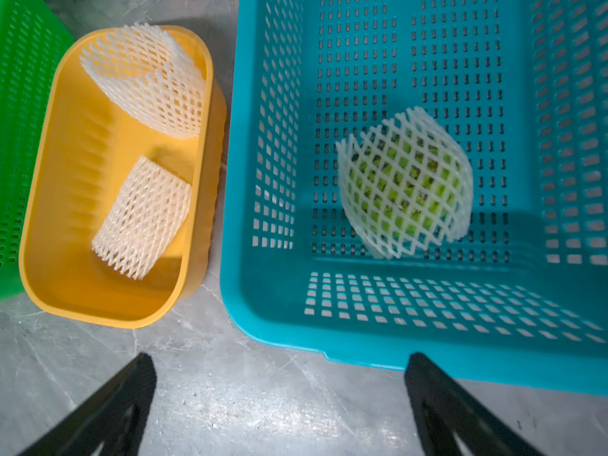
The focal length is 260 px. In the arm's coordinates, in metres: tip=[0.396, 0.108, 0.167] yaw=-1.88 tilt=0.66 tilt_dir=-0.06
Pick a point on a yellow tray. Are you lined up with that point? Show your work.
Yellow tray: pixel (95, 141)
Where the gripper would land if lowered straight down: (290, 335)
Gap right in the picture ≈ -0.224 m
Gap up in the picture ≈ 0.162 m
Picture right, in the arm's axes = (cos(yaw), sin(yaw)) = (cos(-1.88), sin(-1.88)) = (-0.304, -0.953)
Picture up, in the arm's axes = (-sin(yaw), cos(yaw)) = (0.953, -0.304)
Move = gap right × picture right + gap up × picture up = -0.224 × (-0.304, -0.953) + 0.162 × (0.953, -0.304) = (0.222, 0.164) m
Goal = tip + move = (0.396, 0.108) + (0.222, 0.164) = (0.618, 0.272) m
Distance to move = √(0.222² + 0.164²) = 0.276 m
Lined up (within 0.02 m)? 0.276 ≥ 0.02, so no
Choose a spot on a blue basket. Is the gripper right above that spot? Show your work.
Blue basket: pixel (508, 303)
Where the gripper would land if lowered straight down: (290, 335)
Gap right in the picture ≈ 0.139 m
Gap up in the picture ≈ 0.014 m
Picture right, in the arm's axes = (cos(yaw), sin(yaw)) = (cos(-1.88), sin(-1.88)) = (-0.304, -0.953)
Picture up, in the arm's axes = (-sin(yaw), cos(yaw)) = (0.953, -0.304)
Move = gap right × picture right + gap up × picture up = 0.139 × (-0.304, -0.953) + 0.014 × (0.953, -0.304) = (-0.029, -0.137) m
Goal = tip + move = (0.396, 0.108) + (-0.029, -0.137) = (0.367, -0.029) m
Distance to move = √((-0.029)² + (-0.137)²) = 0.140 m
Lined up (within 0.02 m)? 0.140 ≥ 0.02, so no
